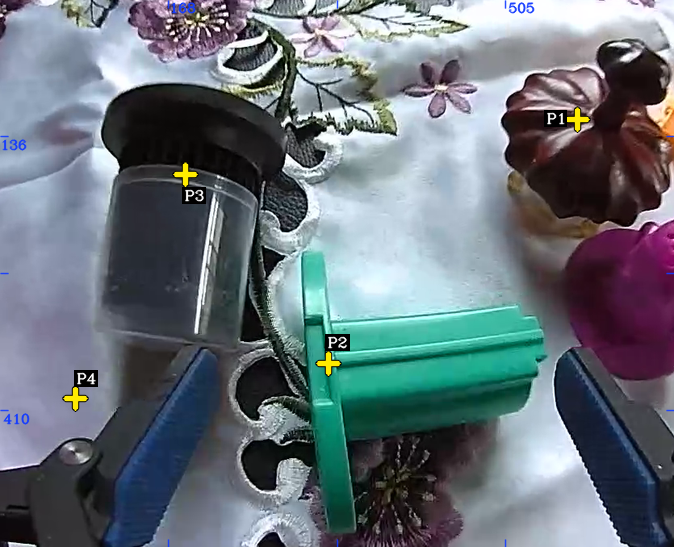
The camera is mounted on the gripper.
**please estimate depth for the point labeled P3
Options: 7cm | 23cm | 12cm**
12cm

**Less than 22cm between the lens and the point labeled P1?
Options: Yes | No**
Yes

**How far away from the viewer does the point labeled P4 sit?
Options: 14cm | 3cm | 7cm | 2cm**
14cm

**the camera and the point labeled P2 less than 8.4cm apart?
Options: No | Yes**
No

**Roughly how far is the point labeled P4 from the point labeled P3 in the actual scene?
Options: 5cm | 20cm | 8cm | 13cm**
8cm

